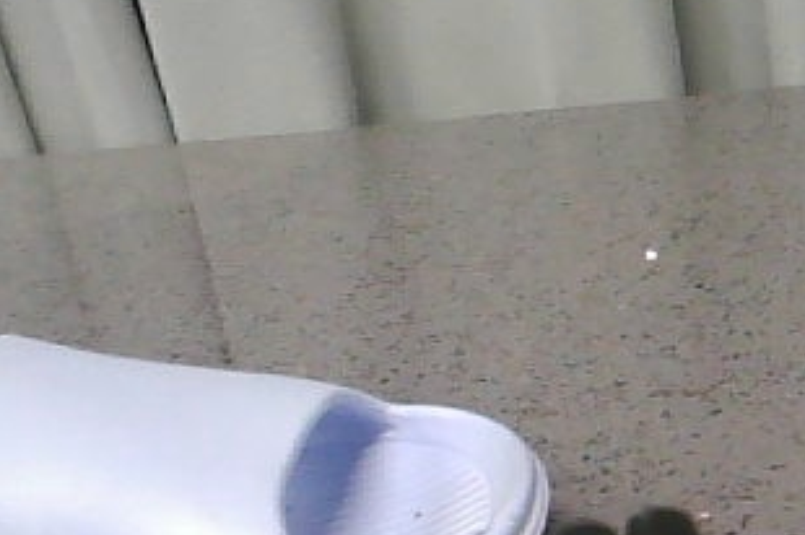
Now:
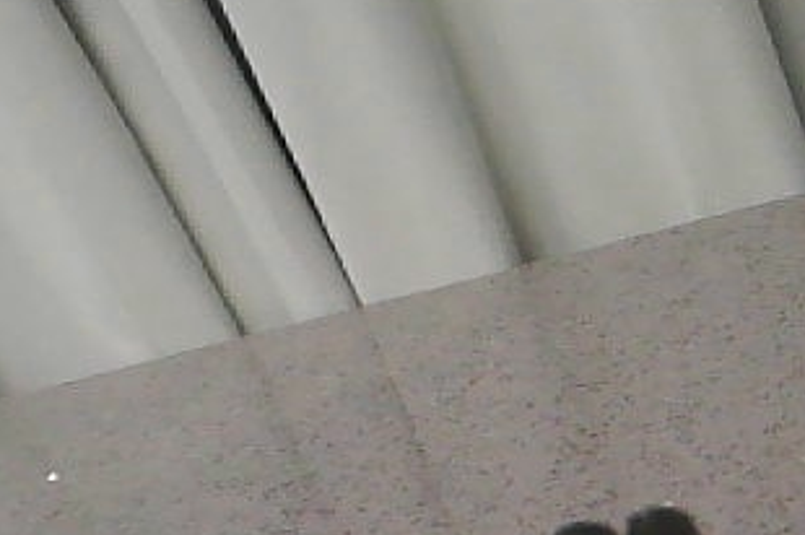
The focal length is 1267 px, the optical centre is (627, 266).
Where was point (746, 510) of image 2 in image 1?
[549, 341]
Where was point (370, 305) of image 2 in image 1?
[187, 142]
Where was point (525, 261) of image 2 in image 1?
[366, 123]
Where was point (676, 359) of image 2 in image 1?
[505, 215]
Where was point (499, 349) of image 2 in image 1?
[318, 191]
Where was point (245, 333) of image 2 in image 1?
[43, 151]
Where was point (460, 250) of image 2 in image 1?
[298, 107]
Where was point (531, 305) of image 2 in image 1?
[361, 159]
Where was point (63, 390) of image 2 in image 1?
out of view
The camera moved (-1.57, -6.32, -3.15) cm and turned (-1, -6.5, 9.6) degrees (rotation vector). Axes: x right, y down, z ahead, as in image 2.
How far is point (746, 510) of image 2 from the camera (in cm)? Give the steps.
Same point in image 1: (549, 341)
Lens distortion: small
Corrected for the turn = (549, 341) rotated by (1, 6.5, -9.6) degrees = (704, 319)
Shift in y = 319 - 510 = -191 px
Pixels from centre = 319 - 266 = 53 px
Depth = (focal length · move down - pixels from centre · move ahead) / shift = (1267 · (-6.32) - 53 · (-3.15)) / (-191) = (-8007.44 - (-166.95)) / (-191) = -7840.49 / (-191) = 41.0 cm
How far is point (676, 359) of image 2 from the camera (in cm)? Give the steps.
Same point in image 1: (505, 215)
Lens distortion: small
Corrected for the turn = (505, 215) rotated by (1, 6.5, -9.6) degrees = (640, 202)
Shift in y = 202 - 359 = -157 px
Pixels from centre = 202 - 266 = -64 px
Depth = (focal length · move down - pixels from centre · move ahead) / shift = (1267 · (-6.32) - (-64) · (-3.15)) / (-157) = (-8007.44 - 201.6) / (-157) = -8209.04 / (-157) = 52.3 cm
